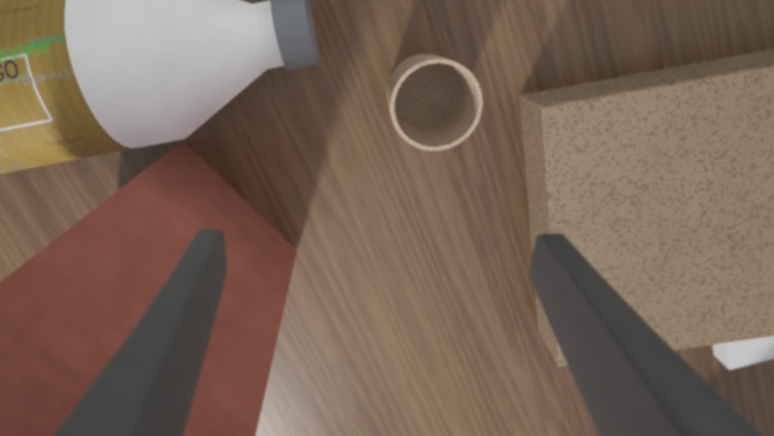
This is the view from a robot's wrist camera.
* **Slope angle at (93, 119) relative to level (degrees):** 28
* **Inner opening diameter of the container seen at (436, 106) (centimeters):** 3
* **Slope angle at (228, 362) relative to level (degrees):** 90
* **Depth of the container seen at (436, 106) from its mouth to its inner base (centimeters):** 3
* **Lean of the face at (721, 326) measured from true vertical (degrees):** 90
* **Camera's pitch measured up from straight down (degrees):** 22
